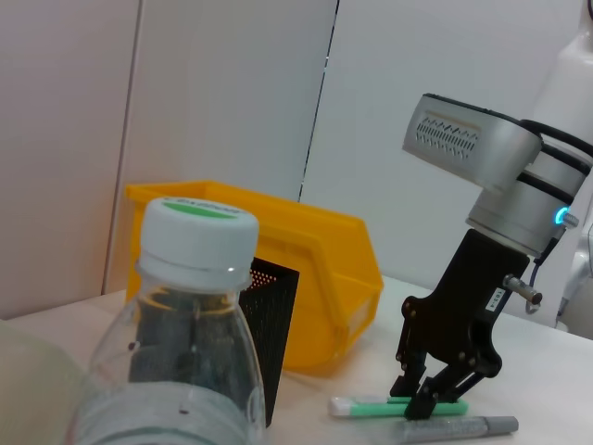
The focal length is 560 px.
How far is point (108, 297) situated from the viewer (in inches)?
21.84

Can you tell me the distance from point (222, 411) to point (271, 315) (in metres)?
0.193

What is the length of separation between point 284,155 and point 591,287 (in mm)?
2177

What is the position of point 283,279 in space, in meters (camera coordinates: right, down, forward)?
(-0.004, 0.033, 0.346)

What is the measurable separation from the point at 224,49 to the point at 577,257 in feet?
5.641

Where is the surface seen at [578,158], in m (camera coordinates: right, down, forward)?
(0.184, -0.043, 0.365)

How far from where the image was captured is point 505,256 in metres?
0.381

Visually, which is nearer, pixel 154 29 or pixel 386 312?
pixel 154 29

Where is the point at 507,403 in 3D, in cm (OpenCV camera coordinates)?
(18.7, 15.4, 49.2)

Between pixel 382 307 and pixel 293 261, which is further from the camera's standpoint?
pixel 382 307

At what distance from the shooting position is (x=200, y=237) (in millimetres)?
143

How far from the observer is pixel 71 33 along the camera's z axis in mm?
455

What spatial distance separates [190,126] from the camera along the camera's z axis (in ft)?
2.026

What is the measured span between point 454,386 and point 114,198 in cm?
34.7

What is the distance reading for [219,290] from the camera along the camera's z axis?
0.151 meters

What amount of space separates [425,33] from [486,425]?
1.862 feet

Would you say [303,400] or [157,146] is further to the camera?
[157,146]

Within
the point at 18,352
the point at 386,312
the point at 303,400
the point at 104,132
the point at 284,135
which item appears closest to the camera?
the point at 18,352

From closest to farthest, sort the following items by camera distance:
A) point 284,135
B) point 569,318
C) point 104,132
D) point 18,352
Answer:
point 18,352 < point 104,132 < point 284,135 < point 569,318

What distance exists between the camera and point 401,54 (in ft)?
2.702

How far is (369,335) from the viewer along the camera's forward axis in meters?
0.590

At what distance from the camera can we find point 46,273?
0.494 meters

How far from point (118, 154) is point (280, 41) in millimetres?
310
